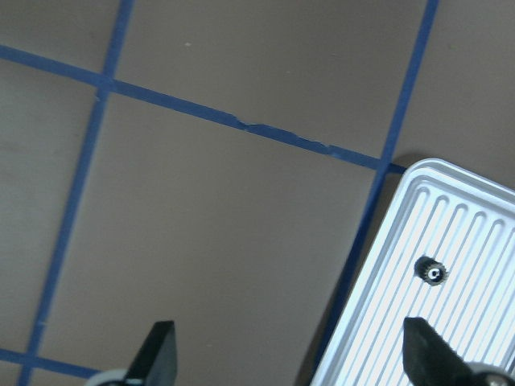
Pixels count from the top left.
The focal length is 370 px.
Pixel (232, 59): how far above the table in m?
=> 0.000
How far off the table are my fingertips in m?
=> 0.162
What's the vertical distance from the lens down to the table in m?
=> 0.313
